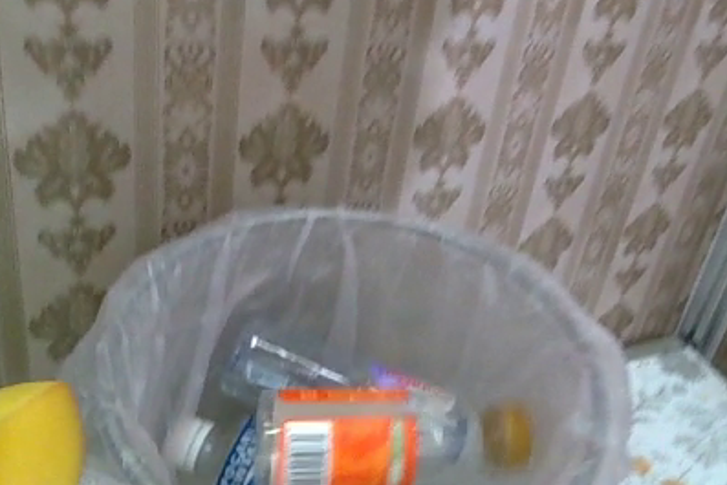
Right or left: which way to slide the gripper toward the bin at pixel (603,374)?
Right
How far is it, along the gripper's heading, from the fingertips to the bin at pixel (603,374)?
~22.0 cm
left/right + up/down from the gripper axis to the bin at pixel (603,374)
Right: 9.4 cm, down: 20.1 cm
